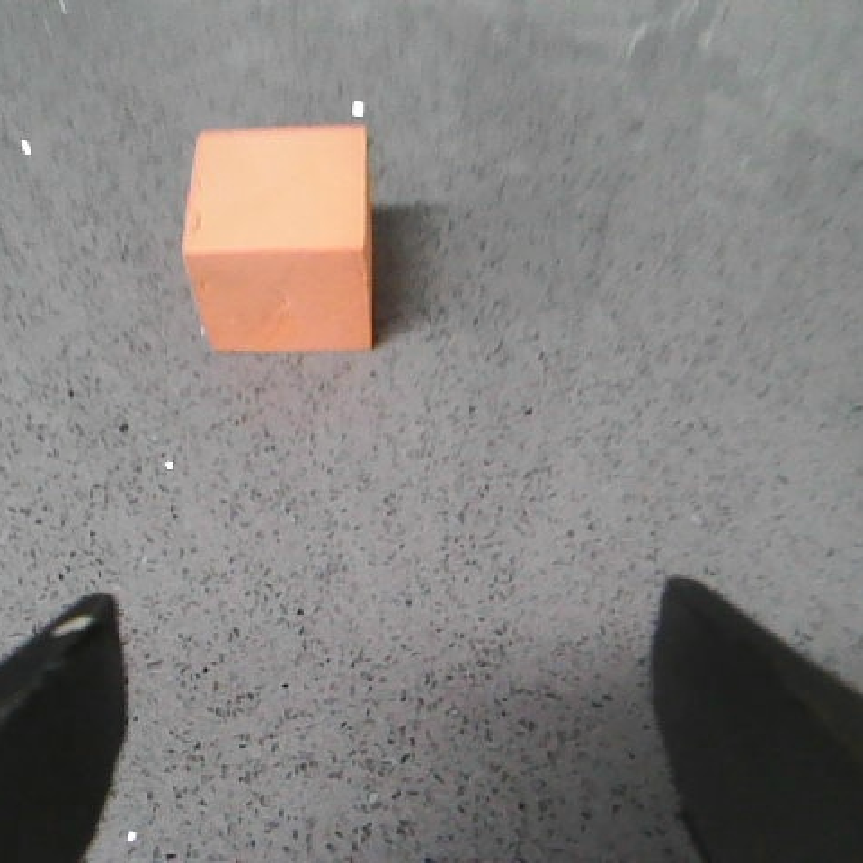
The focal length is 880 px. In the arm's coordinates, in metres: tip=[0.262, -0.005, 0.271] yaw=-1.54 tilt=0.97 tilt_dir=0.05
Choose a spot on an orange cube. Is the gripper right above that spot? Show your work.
Orange cube: at (277, 216)
Where the gripper would land: (430, 856)
Offset right in the picture ≈ -0.043 m
Offset up in the picture ≈ 0.185 m
Picture right, in the arm's axes = (cos(yaw), sin(yaw)) = (cos(-1.54), sin(-1.54)) = (0.031, -1.000)
Picture up, in the arm's axes = (-sin(yaw), cos(yaw)) = (1.000, 0.031)
Move = offset right × picture right + offset up × picture up = -0.043 × (0.031, -1.000) + 0.185 × (1.000, 0.031) = (0.184, 0.049) m
New position = tip + move = (0.262, -0.005) + (0.184, 0.049) = (0.446, 0.044) m
Distance to move = √(0.184² + 0.049²) = 0.190 m
Lined up (within 0.02 m)? 0.190 ≥ 0.02, so no
